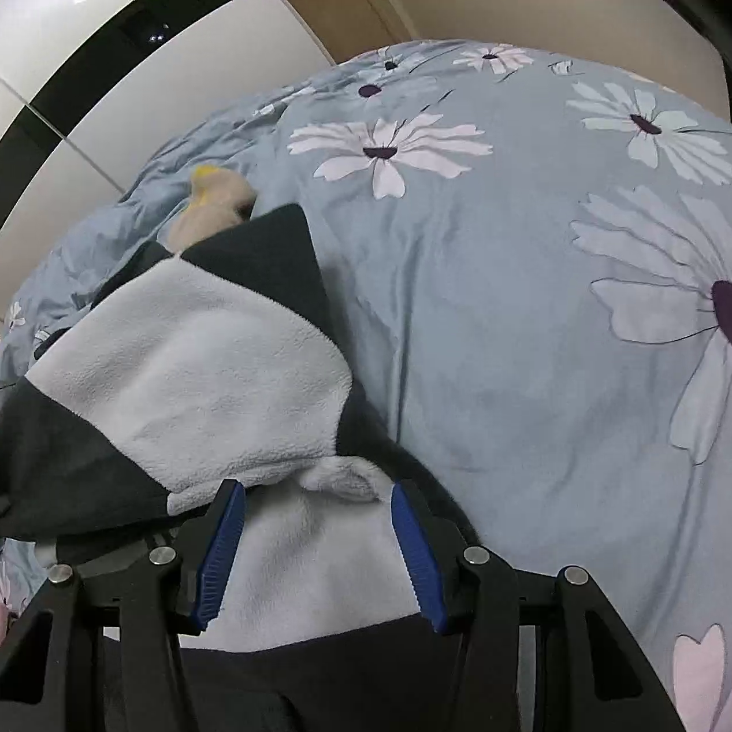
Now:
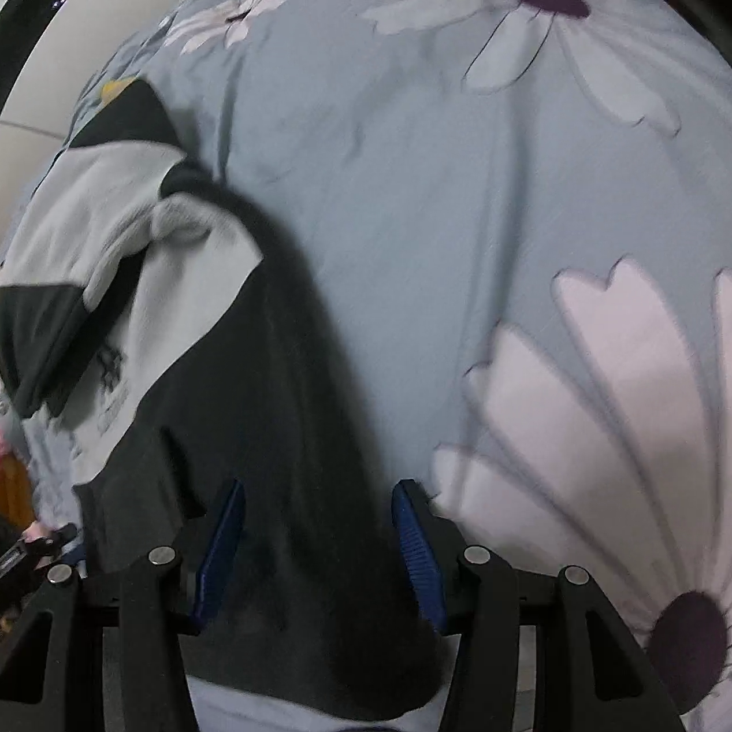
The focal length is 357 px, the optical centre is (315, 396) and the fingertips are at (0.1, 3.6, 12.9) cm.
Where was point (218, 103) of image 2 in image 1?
[387, 299]
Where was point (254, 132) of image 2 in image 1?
[446, 386]
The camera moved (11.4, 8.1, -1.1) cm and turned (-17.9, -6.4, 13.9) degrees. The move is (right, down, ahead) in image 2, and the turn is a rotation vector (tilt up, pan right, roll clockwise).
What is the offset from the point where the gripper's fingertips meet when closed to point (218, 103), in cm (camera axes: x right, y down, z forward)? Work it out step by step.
In image 1: (387, 299)
Lens distortion: too large to triangulate
Estimated depth ≈ 18.6 cm
Right of the camera ≈ -7.1 cm
Down from the camera ≈ -21.4 cm
From the fingertips = (right, down, depth) − fingertips = (-7.1, -21.4, 18.6) − (0.1, 3.6, 12.9) = (-7.2, -25.0, 5.7) cm
Between the fingers? no
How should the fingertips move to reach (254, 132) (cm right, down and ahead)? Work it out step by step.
In image 1: (446, 386)
Lens distortion: too large to triangulate
Estimated depth ≈ 16.8 cm
Right of the camera ≈ -3.7 cm
Down from the camera ≈ -15.8 cm
From the fingertips = (right, down, depth) − fingertips = (-3.7, -15.8, 16.8) − (0.1, 3.6, 12.9) = (-3.8, -19.4, 3.9) cm
Between the fingers? no
